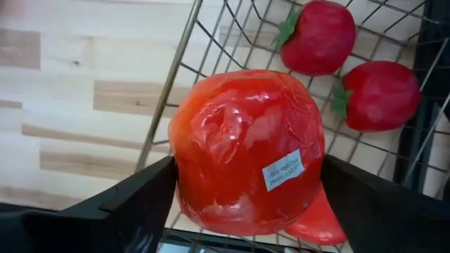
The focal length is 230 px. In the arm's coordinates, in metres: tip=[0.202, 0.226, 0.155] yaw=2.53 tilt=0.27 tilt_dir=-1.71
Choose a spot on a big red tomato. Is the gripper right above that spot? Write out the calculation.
Big red tomato: pixel (246, 151)
Going straight down, the gripper lands at: (250, 166)
Offset right in the image ≈ -0.001 m
Offset up in the image ≈ 0.012 m
Image right, in the arm's axes = (cos(yaw), sin(yaw)) = (cos(2.53), sin(2.53)) = (-0.819, 0.574)
Image up, in the arm's axes = (-sin(yaw), cos(yaw)) = (-0.574, -0.819)
Move = offset right * image right + offset up * image up = -0.001 * (-0.819, 0.574) + 0.012 * (-0.574, -0.819) = (-0.006, -0.010) m
Goal = tip + move = (0.202, 0.226) + (-0.006, -0.010) = (0.196, 0.216) m
Distance to move = sqrt((-0.006)^2 + (-0.010)^2) = 0.012 m
Lined up (within 0.02 m)? 0.012 < 0.02, so yes
